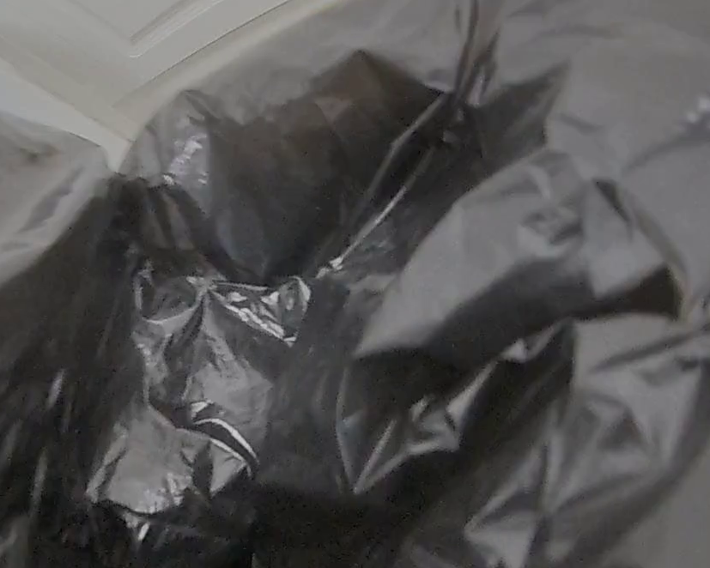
measured depth of the point at (143, 65) (cm) = 60
the point at (80, 72) compared to the point at (27, 33), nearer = point at (27, 33)
the point at (33, 44) range from camera (cm) = 52
lens-to-point at (210, 56) distance (cm) = 60
range the point at (80, 72) to the point at (27, 33) (cm) = 10
